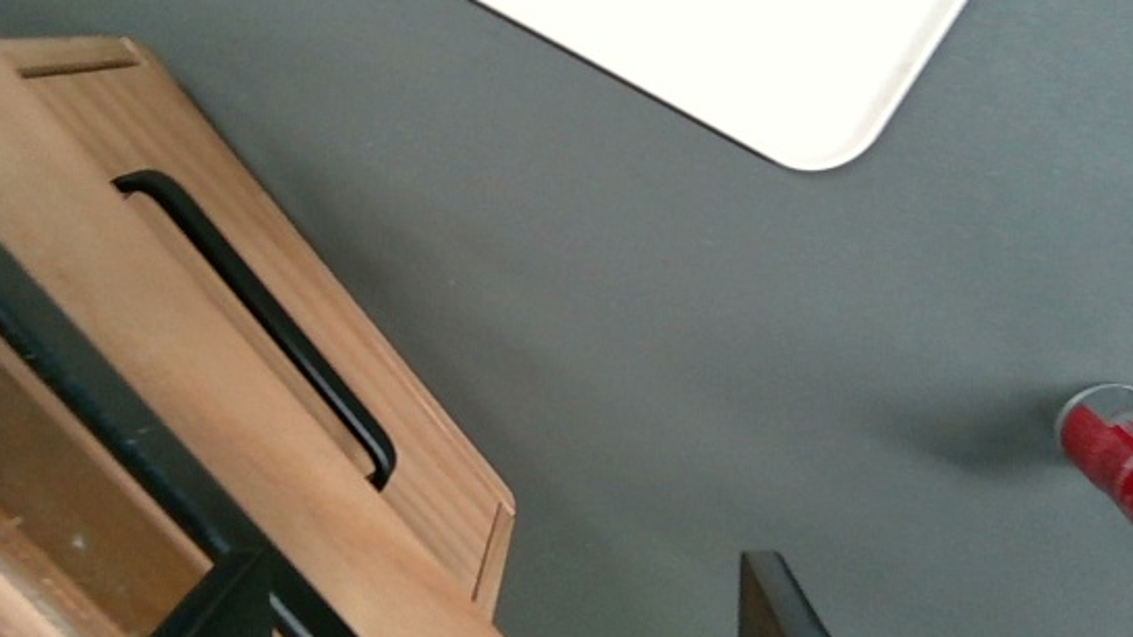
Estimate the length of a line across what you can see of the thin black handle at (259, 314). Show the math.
True span ≈ 16.1 cm
Edges: (138, 173), (394, 470)
Span in pixels = √((394 - 138)² + (470 - 173)²) = 392 px
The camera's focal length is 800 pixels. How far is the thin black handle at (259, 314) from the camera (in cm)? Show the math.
Depth = focal length · true span / span in pixels = 800 · 16.1 / 392 = 32.9 cm
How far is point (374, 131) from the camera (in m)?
0.43
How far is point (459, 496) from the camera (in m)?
0.44
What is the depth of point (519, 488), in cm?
50.2
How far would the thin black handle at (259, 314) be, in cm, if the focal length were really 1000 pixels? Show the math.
Depth = focal length · true span / span in pixels = 1000 · 16.1 / 392 = 41.1 cm
